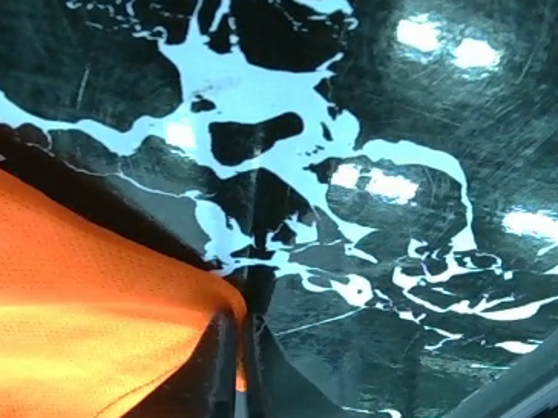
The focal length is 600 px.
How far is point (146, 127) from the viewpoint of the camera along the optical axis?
10.7 cm

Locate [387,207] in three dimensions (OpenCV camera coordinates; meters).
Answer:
(0.021, 0.000, 0.120)

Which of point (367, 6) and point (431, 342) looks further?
point (431, 342)

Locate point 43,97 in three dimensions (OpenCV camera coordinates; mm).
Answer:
(-41, -19, 103)

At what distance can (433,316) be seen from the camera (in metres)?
0.15

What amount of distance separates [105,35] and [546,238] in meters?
0.09

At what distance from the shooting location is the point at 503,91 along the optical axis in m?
0.10

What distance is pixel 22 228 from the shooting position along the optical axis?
0.12 m

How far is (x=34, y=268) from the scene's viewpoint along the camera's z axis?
125 millimetres

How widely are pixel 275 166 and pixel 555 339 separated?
4.60 inches

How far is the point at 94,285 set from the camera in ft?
0.42

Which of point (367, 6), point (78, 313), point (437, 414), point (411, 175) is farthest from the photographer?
point (437, 414)

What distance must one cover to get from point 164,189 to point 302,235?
0.03 metres

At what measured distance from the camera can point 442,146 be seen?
109 mm

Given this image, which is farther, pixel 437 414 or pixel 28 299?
pixel 437 414

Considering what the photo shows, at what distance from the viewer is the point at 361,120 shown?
0.10 metres

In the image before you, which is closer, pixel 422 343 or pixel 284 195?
pixel 284 195

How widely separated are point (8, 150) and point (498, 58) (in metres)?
0.09

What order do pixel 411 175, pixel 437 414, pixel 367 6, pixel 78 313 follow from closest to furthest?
1. pixel 367 6
2. pixel 411 175
3. pixel 78 313
4. pixel 437 414

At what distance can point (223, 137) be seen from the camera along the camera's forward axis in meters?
0.11

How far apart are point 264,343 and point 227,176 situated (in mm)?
38

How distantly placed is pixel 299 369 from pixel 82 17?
0.224ft

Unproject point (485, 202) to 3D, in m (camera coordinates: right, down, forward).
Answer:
(0.040, -0.001, 0.119)
